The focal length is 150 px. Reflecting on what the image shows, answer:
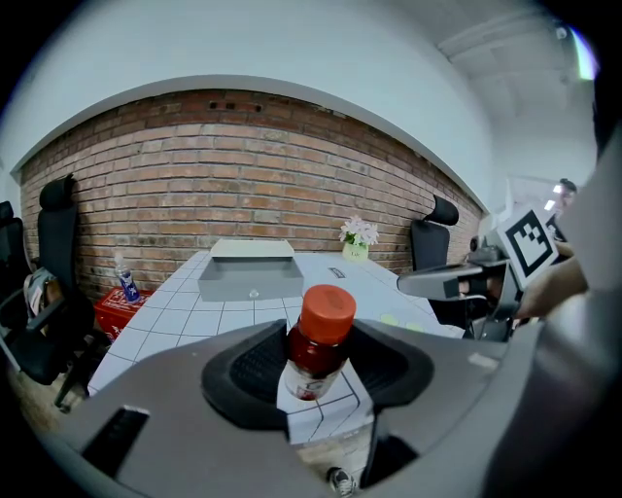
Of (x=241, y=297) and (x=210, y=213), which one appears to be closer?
(x=241, y=297)

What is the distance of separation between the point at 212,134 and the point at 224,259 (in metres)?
0.518

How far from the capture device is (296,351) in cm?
8.1

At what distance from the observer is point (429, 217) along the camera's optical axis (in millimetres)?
815

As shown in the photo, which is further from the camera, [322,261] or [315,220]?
[315,220]

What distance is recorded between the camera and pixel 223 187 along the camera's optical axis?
521mm

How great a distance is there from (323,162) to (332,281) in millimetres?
523

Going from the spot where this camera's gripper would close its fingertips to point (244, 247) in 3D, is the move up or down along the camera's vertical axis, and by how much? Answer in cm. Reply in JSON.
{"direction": "up", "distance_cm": 5.7}

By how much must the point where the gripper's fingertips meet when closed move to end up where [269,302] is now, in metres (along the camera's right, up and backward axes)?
(-0.107, -0.074, -0.214)

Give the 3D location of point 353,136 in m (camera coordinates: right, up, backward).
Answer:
(0.204, 0.559, -0.617)

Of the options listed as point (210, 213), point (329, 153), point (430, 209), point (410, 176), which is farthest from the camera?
point (430, 209)

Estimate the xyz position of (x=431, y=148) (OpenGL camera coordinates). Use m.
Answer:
(0.707, 0.594, -0.625)

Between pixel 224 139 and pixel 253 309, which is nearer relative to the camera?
pixel 253 309

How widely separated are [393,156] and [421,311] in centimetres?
83.0

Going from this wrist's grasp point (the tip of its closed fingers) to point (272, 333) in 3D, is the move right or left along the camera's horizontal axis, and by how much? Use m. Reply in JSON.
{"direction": "left", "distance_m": 0.030}

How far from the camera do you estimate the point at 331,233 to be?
0.737 meters

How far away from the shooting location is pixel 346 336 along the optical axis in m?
0.081

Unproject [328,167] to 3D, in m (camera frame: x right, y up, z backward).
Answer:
(0.072, 0.376, -0.632)

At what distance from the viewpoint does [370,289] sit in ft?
1.443

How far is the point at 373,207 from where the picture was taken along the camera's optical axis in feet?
2.538

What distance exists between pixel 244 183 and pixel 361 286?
0.593 m

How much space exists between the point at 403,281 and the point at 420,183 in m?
1.044

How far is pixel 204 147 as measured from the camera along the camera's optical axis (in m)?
0.446

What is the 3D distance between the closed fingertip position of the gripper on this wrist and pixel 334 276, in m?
0.402

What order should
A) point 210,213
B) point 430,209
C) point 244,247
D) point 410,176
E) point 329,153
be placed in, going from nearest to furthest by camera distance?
point 244,247
point 210,213
point 329,153
point 410,176
point 430,209

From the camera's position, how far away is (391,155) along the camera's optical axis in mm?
710

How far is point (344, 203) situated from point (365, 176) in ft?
0.641
